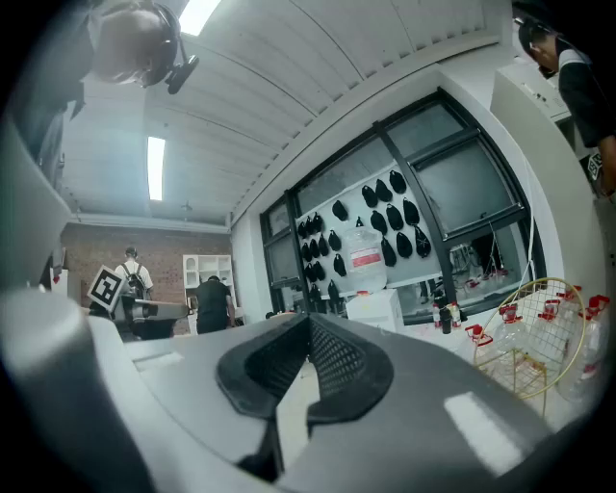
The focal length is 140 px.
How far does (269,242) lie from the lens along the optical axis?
2.73m

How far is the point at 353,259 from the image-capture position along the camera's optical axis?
0.95 metres

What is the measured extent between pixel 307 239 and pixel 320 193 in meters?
0.70

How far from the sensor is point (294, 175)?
83.16 inches

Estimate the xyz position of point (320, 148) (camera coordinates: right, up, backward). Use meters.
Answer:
(0.109, 1.182, -1.683)

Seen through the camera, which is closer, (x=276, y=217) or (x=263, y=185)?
(x=263, y=185)

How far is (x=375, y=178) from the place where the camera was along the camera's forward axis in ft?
4.80

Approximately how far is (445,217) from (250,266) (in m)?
2.96

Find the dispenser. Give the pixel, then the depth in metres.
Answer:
(378, 308), 0.784 metres

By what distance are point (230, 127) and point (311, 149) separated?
1.04 m

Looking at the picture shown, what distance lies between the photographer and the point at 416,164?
113.0 centimetres

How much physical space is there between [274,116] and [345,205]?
1387mm

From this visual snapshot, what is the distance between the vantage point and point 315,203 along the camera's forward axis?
6.990 feet

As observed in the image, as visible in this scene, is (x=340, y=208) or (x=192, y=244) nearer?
(x=340, y=208)

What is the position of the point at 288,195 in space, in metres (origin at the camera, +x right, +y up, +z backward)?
(-0.389, 0.763, -2.375)

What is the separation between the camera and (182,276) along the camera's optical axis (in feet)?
8.06

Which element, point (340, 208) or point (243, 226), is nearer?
point (340, 208)

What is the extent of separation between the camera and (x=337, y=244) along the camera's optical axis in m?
1.77
